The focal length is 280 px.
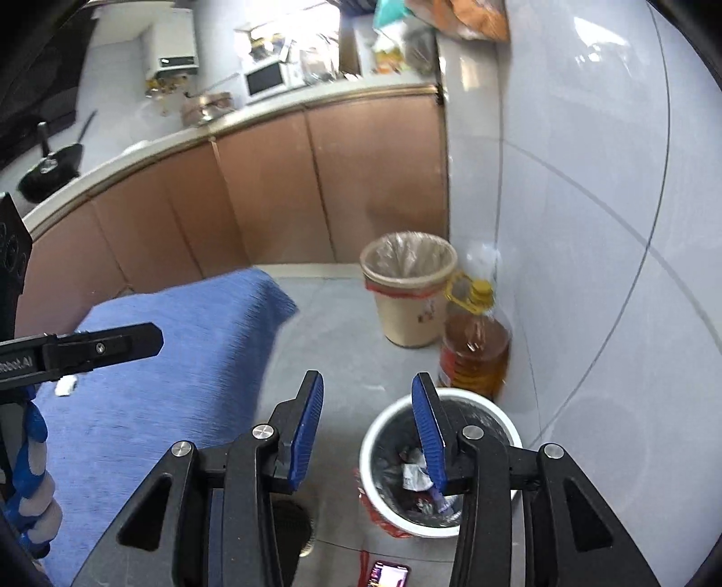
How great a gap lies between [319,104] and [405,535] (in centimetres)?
111.8

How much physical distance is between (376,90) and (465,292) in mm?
681

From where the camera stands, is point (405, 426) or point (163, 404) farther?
point (405, 426)

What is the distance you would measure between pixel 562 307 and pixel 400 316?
510 mm

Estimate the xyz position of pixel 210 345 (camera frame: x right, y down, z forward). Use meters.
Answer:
(-0.195, 0.047, 0.307)

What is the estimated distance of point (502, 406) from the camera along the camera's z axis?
1.837ft

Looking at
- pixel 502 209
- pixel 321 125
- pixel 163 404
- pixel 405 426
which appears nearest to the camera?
pixel 163 404

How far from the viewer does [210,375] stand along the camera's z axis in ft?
0.883

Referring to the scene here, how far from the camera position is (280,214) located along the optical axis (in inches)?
42.10

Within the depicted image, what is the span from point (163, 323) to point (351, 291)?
0.831 metres

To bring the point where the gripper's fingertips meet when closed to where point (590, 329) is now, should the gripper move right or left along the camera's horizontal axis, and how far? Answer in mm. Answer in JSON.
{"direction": "right", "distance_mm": 233}

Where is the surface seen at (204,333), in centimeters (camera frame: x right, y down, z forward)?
(-21.5, 3.4, 32.6)

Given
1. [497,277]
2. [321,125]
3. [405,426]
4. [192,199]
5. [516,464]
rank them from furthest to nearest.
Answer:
1. [192,199]
2. [321,125]
3. [497,277]
4. [405,426]
5. [516,464]

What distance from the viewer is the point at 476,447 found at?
6.9 centimetres

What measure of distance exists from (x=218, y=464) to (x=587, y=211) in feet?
1.170

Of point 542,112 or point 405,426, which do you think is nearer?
point 542,112

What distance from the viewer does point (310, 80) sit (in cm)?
104.8

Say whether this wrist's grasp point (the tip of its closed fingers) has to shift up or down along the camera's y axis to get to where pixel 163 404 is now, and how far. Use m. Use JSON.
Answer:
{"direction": "down", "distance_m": 0.073}

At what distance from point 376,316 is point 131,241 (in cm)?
90.5

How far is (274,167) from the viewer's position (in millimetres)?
933

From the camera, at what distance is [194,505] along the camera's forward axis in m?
0.050

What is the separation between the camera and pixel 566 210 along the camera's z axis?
0.272 meters

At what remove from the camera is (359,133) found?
794 mm

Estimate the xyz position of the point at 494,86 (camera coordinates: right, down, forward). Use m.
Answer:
(0.315, -0.546, 0.466)

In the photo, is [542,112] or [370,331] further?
[370,331]

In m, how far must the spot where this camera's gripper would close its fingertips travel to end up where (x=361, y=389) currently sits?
0.684

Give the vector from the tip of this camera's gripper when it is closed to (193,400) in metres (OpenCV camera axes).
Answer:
(-0.186, 0.062, 0.115)
